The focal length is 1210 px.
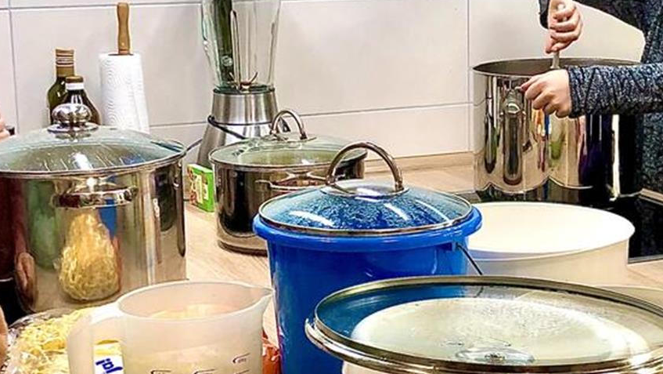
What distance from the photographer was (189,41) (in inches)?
81.7

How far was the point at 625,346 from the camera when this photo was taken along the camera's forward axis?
0.72 meters

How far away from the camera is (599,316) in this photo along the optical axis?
2.58 ft

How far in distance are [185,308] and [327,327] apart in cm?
20

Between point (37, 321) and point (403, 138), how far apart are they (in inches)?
48.7

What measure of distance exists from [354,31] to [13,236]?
3.58 feet

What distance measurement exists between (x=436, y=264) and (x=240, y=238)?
629 mm

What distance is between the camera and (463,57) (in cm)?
226

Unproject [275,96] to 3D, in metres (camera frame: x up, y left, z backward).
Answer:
(0.16, 0.10, -2.07)

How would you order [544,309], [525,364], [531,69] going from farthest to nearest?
[531,69] > [544,309] > [525,364]

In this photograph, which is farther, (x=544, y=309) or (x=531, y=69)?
(x=531, y=69)

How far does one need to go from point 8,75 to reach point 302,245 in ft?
4.06

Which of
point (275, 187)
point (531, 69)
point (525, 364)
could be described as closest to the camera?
point (525, 364)

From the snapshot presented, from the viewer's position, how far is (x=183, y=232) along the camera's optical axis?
1278 mm

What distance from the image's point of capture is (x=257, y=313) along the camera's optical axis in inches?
33.9

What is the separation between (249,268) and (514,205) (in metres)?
0.38

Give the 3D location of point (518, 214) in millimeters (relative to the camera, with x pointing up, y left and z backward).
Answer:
(-27, -183, -1167)

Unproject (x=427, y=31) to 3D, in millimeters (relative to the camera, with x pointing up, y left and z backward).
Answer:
(285, -178, -2212)

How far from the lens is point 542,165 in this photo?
164cm

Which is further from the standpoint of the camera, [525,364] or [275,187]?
[275,187]

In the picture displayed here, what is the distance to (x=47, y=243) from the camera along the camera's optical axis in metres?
1.17

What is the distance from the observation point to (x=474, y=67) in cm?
200

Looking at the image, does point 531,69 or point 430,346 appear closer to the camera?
point 430,346
